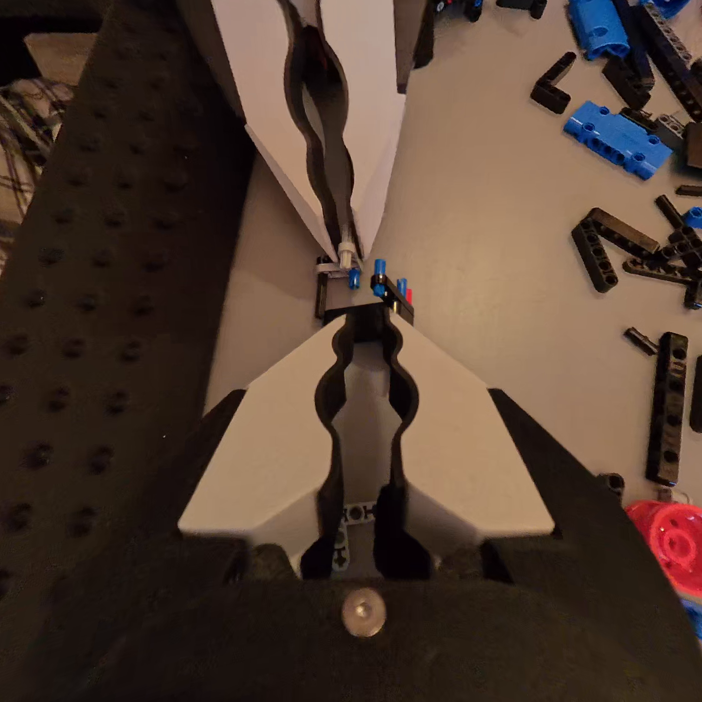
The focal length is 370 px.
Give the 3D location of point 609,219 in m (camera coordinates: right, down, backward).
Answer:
(0.136, -0.068, -0.188)

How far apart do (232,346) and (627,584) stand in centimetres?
16.4

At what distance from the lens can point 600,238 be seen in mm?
193

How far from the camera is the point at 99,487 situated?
0.145 metres

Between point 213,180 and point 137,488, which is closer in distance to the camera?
point 137,488

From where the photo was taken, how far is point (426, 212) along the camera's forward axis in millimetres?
202

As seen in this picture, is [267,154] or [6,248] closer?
[267,154]

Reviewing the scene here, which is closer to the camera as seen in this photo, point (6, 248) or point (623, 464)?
point (623, 464)

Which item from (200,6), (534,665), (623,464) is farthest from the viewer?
(623,464)

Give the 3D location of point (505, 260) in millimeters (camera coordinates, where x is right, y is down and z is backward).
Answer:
(82, -47, -191)

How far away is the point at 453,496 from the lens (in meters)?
0.067

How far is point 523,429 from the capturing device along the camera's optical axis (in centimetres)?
8.1

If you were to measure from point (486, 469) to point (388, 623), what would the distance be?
0.035m

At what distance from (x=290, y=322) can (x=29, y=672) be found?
15.1 cm

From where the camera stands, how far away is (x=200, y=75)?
210mm

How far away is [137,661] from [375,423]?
127 millimetres

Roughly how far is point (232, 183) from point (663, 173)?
239 millimetres

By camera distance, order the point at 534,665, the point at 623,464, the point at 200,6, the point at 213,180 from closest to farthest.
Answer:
the point at 534,665 → the point at 200,6 → the point at 623,464 → the point at 213,180

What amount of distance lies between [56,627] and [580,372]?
192 millimetres

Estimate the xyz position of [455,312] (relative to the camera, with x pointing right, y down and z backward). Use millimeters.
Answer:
(53, -19, -183)

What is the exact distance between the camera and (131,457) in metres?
0.148

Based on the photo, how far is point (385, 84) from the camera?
0.444ft

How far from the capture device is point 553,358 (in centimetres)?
17.4
